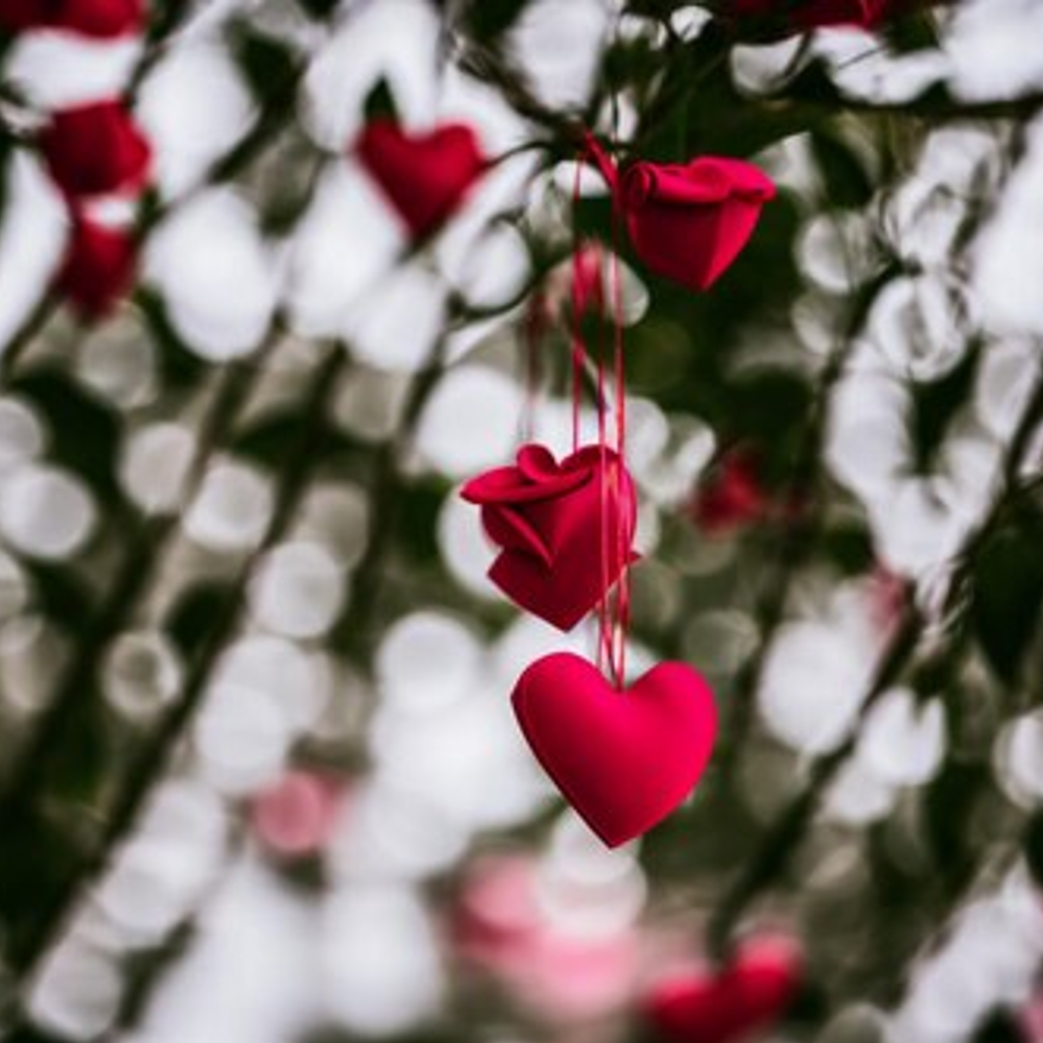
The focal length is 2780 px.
The camera is separated from the red fabric heart at [616, 738] by 29.3 inches.
The red fabric heart at [616, 738] has a width of 2.1 inches.
